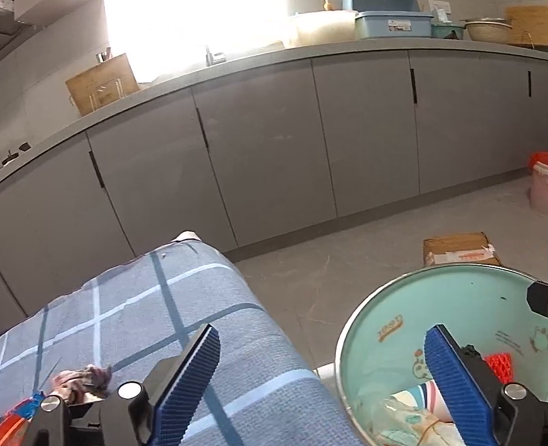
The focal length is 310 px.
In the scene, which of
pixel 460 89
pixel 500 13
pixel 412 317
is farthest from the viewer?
pixel 500 13

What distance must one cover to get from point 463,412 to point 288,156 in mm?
1101

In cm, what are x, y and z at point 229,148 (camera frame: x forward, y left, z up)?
(107.6, 16.1, 26.4)

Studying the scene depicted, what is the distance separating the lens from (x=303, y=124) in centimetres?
108.0

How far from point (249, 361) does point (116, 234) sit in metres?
1.085

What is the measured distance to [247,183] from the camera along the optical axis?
44.92 inches

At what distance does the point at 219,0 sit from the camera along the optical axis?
4.204 feet

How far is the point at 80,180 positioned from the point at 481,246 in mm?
1379

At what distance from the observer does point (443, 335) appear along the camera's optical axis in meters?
0.088

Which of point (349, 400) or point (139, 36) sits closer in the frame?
point (349, 400)

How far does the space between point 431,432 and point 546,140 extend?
75.80 inches

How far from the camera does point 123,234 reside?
44.54 inches

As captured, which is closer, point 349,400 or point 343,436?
point 343,436

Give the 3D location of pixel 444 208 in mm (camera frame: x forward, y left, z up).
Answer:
(1279, -786, 81)

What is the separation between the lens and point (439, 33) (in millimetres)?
1169

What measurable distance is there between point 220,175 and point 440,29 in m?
1.268

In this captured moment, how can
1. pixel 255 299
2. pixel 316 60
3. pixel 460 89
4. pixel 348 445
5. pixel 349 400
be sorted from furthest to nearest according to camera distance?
pixel 460 89, pixel 316 60, pixel 255 299, pixel 349 400, pixel 348 445

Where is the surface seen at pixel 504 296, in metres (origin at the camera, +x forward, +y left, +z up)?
(0.240, -0.228, -0.071)

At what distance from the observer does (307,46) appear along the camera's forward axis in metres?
0.946

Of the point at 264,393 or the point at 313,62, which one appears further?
the point at 313,62

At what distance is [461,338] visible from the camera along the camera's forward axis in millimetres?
290

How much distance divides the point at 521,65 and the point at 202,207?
66.48 inches

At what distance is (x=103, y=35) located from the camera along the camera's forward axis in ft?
4.051
